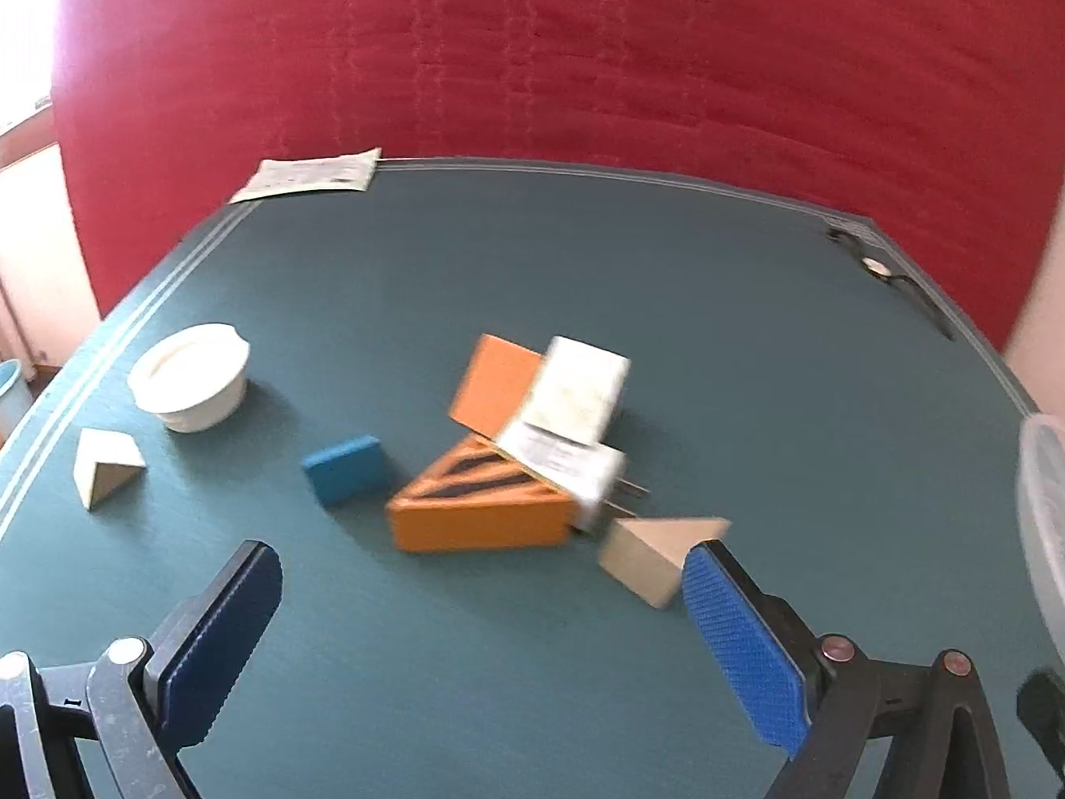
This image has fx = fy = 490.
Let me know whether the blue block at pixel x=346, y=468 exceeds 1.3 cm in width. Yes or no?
yes
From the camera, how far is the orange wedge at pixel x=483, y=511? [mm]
Roughly 153 mm.
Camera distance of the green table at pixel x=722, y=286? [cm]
Estimated at 30.9 cm.
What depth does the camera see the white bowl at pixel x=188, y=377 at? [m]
It's roughly 0.204 m from the lens.
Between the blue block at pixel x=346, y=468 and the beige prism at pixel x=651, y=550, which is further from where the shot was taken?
The blue block is the farther one.
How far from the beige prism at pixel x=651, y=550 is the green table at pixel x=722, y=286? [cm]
~24.0 cm
